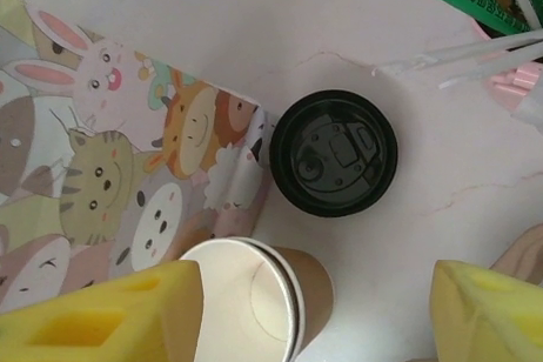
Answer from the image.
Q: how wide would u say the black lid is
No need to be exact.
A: about 4 inches
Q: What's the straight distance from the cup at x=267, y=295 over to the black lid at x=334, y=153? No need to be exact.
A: about 5 inches
